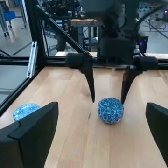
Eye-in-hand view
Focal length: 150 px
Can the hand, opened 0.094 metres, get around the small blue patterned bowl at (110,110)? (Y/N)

Y.

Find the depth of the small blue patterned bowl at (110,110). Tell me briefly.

Close to 0.342 metres.

